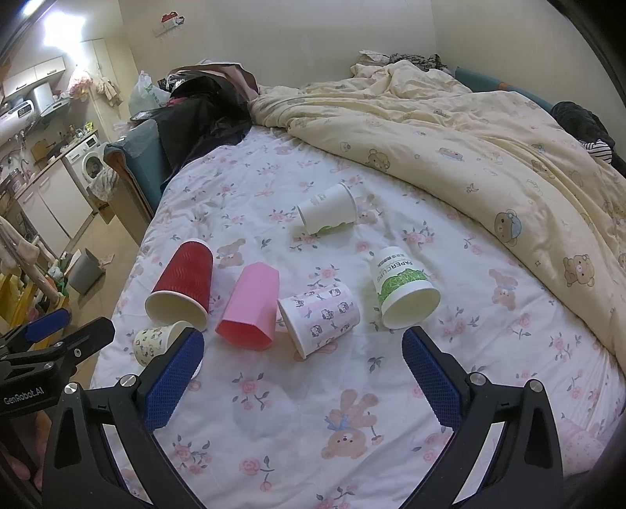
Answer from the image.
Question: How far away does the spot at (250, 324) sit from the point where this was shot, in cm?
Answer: ~23.5 cm

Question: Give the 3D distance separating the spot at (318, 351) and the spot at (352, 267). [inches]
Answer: ~5.2 in

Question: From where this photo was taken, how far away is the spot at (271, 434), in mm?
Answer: ~199 mm

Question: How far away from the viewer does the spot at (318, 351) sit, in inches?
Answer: ~10.1 in

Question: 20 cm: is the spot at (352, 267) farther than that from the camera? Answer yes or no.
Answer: yes

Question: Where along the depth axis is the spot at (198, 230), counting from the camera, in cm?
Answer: ~44.6 cm

